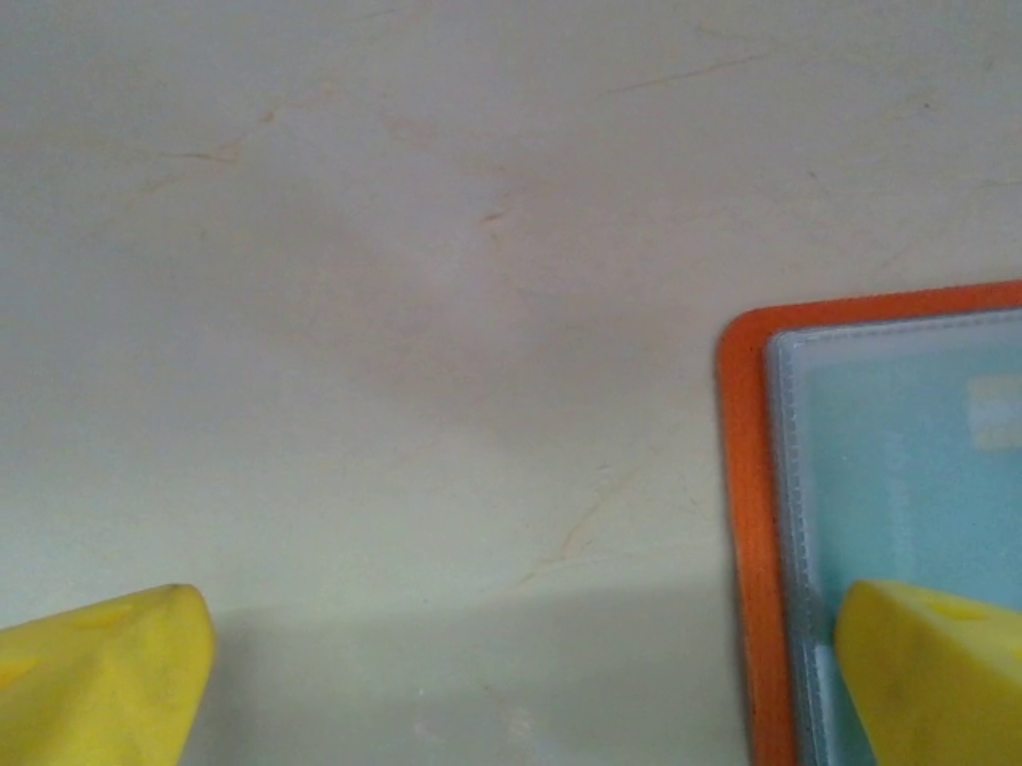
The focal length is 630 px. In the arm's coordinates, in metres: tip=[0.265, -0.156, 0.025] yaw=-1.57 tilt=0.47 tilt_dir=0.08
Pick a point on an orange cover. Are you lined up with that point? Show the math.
Orange cover: pixel (740, 355)
Where the gripper would land: (524, 592)
Gap right in the image ≈ 0.035 m
Gap up in the image ≈ 0.038 m
Image right, in the arm's axes = (cos(yaw), sin(yaw)) = (cos(-1.57), sin(-1.57)) = (0.001, -1.000)
Image up, in the arm's axes = (-sin(yaw), cos(yaw)) = (1.000, 0.001)
Move = gap right * image right + gap up * image up = 0.035 * (0.001, -1.000) + 0.038 * (1.000, 0.001) = (0.038, -0.035) m
Target = tip + move = (0.265, -0.156) + (0.038, -0.035) = (0.303, -0.191) m
Distance to move = sqrt(0.038^2 + (-0.035)^2) = 0.052 m
Lined up (within 0.02 m)? 0.052 >= 0.02, so no
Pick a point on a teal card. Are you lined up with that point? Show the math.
Teal card: pixel (896, 418)
Where the gripper would land: (524, 592)
Gap right in the image ≈ 0.058 m
Gap up in the image ≈ 0.028 m
Image right, in the arm's axes = (cos(yaw), sin(yaw)) = (cos(-1.57), sin(-1.57)) = (0.001, -1.000)
Image up, in the arm's axes = (-sin(yaw), cos(yaw)) = (1.000, 0.001)
Move = gap right * image right + gap up * image up = 0.058 * (0.001, -1.000) + 0.028 * (1.000, 0.001) = (0.028, -0.058) m
Target = tip + move = (0.265, -0.156) + (0.028, -0.058) = (0.293, -0.214) m
Distance to move = sqrt(0.028^2 + (-0.058)^2) = 0.064 m
Lined up (within 0.02 m)? 0.064 >= 0.02, so no
